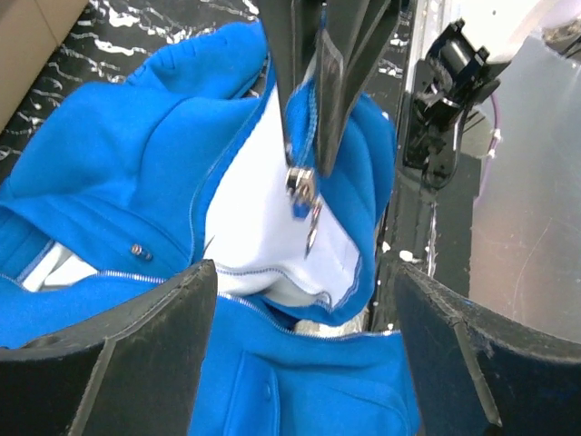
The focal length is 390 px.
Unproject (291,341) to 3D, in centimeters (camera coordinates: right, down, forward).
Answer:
(0.2, 11.8, 37.7)

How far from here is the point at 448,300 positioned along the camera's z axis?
0.328 feet

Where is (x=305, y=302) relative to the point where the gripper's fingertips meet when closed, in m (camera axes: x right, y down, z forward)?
(0.011, 0.069, 0.261)

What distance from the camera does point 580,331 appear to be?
1.571 feet

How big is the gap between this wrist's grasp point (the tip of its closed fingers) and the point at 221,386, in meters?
0.28

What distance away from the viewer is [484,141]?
22.56 inches

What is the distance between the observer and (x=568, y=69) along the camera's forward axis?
0.67m

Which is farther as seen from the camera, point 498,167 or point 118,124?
point 498,167

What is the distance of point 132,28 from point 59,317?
1.343 feet

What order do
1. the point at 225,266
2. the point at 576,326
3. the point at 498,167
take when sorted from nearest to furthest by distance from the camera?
the point at 225,266, the point at 576,326, the point at 498,167

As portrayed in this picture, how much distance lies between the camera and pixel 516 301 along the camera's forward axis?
18.98 inches

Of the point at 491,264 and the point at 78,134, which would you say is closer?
the point at 78,134

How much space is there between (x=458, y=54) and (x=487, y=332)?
17.81 inches

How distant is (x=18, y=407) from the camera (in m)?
0.05

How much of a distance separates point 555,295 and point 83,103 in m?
0.61

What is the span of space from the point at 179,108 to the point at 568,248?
1.775 ft

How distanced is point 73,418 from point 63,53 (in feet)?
1.93

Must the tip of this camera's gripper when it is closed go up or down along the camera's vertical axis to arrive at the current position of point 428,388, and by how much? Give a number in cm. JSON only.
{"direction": "down", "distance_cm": 2.7}

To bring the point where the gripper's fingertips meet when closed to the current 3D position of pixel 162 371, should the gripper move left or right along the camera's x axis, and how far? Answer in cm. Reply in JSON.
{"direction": "left", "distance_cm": 3.6}

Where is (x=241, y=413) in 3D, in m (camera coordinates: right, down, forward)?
(-0.045, 0.184, 0.368)

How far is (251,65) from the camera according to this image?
528 mm

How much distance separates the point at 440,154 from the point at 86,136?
1.453 ft

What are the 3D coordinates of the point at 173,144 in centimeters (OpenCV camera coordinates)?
(-12.1, -7.6, 41.7)

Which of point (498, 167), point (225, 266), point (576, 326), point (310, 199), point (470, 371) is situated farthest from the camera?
point (498, 167)

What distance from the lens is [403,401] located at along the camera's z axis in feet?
1.24

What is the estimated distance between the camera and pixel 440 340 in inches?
3.68

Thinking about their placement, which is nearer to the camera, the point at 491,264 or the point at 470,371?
the point at 470,371
